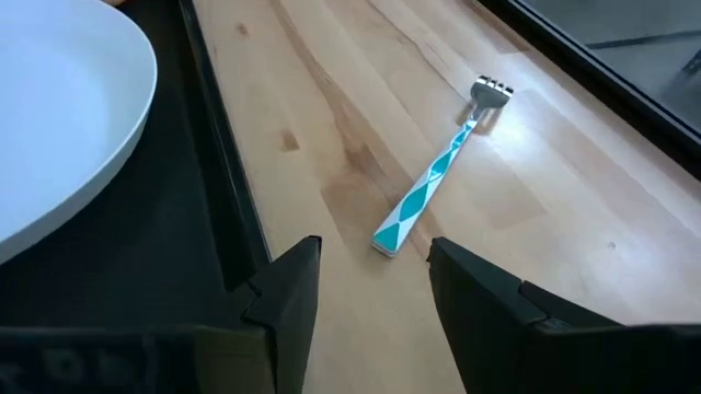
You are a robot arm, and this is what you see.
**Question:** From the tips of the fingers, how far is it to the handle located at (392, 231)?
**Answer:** Estimated at 0.078 m.

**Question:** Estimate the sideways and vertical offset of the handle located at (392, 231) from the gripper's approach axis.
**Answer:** It's 0.012 m to the right and 0.027 m down.

